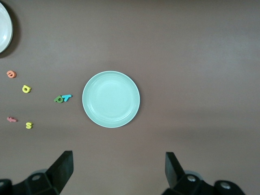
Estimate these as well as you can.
range to the green plate at pixel column 111, row 99 from gripper tips = 40 centimetres
